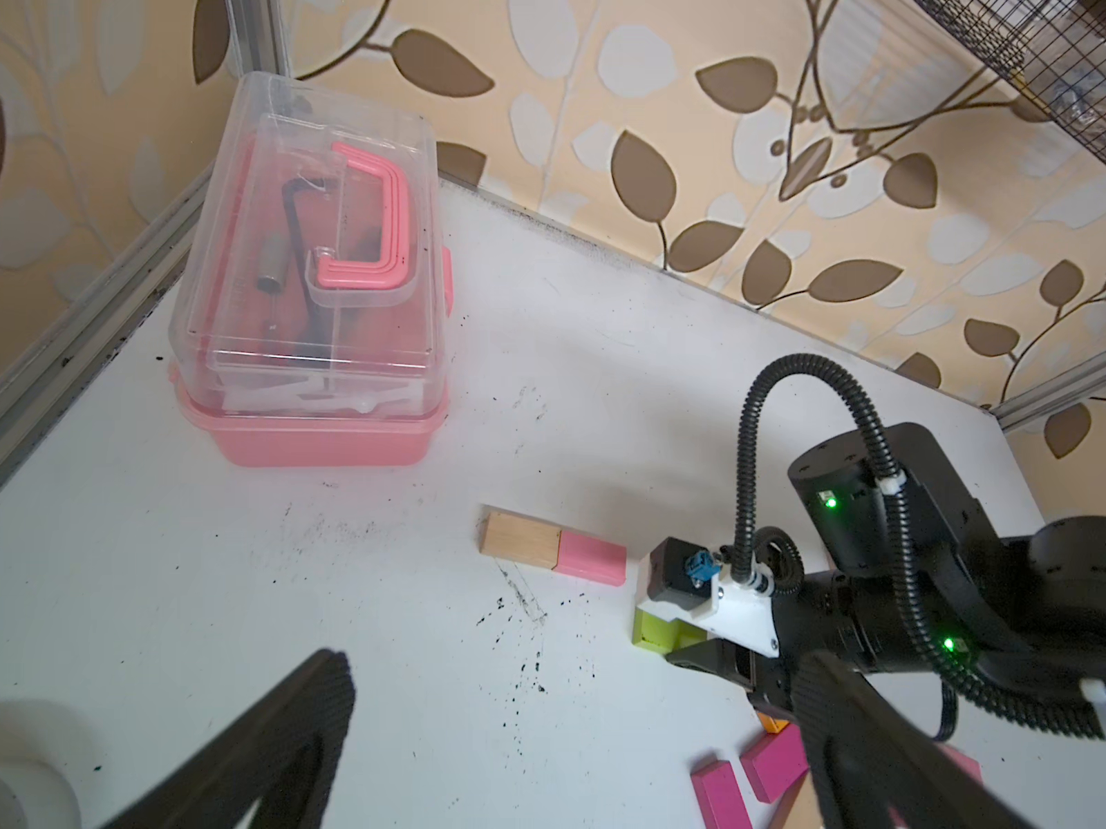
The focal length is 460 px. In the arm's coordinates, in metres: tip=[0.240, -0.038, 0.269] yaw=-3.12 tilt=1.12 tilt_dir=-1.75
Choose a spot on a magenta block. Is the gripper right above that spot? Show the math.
Magenta block: pixel (774, 761)
Where the gripper would land: (420, 732)
Gap right in the picture ≈ 0.262 m
Gap up in the picture ≈ -0.015 m
Picture right, in the arm's axes = (cos(yaw), sin(yaw)) = (cos(-3.12), sin(-3.12)) = (-1.000, -0.022)
Picture up, in the arm's axes = (-sin(yaw), cos(yaw)) = (0.022, -1.000)
Move = gap right × picture right + gap up × picture up = 0.262 × (-1.000, -0.022) + (-0.015) × (0.022, -1.000) = (-0.262, 0.009) m
Target = tip + move = (0.240, -0.038) + (-0.262, 0.009) = (-0.022, -0.029) m
Distance to move = √((-0.262)² + 0.009²) = 0.262 m
Lined up (within 0.02 m)? 0.262 ≥ 0.02, so no
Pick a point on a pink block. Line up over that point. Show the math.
Pink block: pixel (589, 557)
Where the gripper would land: (420, 732)
Gap right in the picture ≈ 0.109 m
Gap up in the picture ≈ 0.113 m
Picture right, in the arm's axes = (cos(yaw), sin(yaw)) = (cos(-3.12), sin(-3.12)) = (-1.000, -0.022)
Picture up, in the arm's axes = (-sin(yaw), cos(yaw)) = (0.022, -1.000)
Move = gap right × picture right + gap up × picture up = 0.109 × (-1.000, -0.022) + 0.113 × (0.022, -1.000) = (-0.107, -0.115) m
Target = tip + move = (0.240, -0.038) + (-0.107, -0.115) = (0.133, -0.153) m
Distance to move = √((-0.107)² + (-0.115)²) = 0.157 m
Lined up already (within 0.02 m)? 0.157 ≥ 0.02, so no
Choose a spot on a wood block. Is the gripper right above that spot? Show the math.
Wood block: pixel (520, 539)
Where the gripper would land: (420, 732)
Gap right in the picture ≈ 0.052 m
Gap up in the picture ≈ 0.118 m
Picture right, in the arm's axes = (cos(yaw), sin(yaw)) = (cos(-3.12), sin(-3.12)) = (-1.000, -0.022)
Picture up, in the arm's axes = (-sin(yaw), cos(yaw)) = (0.022, -1.000)
Move = gap right × picture right + gap up × picture up = 0.052 × (-1.000, -0.022) + 0.118 × (0.022, -1.000) = (-0.049, -0.119) m
Target = tip + move = (0.240, -0.038) + (-0.049, -0.119) = (0.191, -0.157) m
Distance to move = √((-0.049)² + (-0.119)²) = 0.129 m
Lined up (within 0.02 m)? 0.129 ≥ 0.02, so no
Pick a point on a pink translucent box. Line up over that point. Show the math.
Pink translucent box: pixel (318, 283)
Where the gripper would land: (420, 732)
Gap right in the picture ≈ -0.115 m
Gap up in the picture ≈ 0.209 m
Picture right, in the arm's axes = (cos(yaw), sin(yaw)) = (cos(-3.12), sin(-3.12)) = (-1.000, -0.022)
Picture up, in the arm's axes = (-sin(yaw), cos(yaw)) = (0.022, -1.000)
Move = gap right × picture right + gap up × picture up = -0.115 × (-1.000, -0.022) + 0.209 × (0.022, -1.000) = (0.120, -0.206) m
Target = tip + move = (0.240, -0.038) + (0.120, -0.206) = (0.360, -0.244) m
Distance to move = √(0.120² + (-0.206)²) = 0.238 m
Lined up already (within 0.02 m)? 0.238 ≥ 0.02, so no
